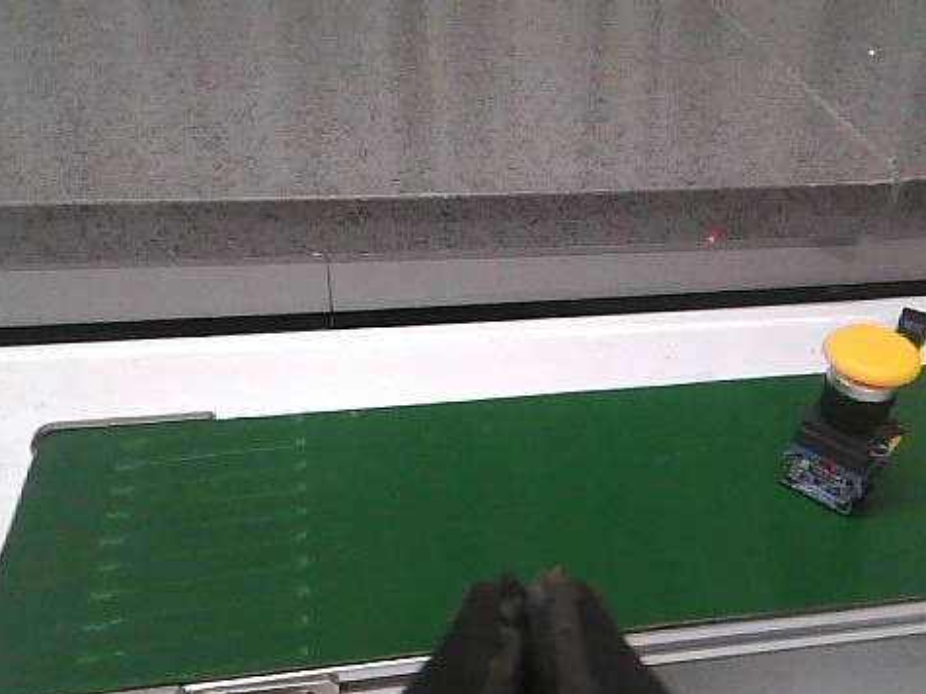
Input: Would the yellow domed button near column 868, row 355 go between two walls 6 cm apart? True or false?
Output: true
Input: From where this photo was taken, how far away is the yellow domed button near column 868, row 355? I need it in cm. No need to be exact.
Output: 38
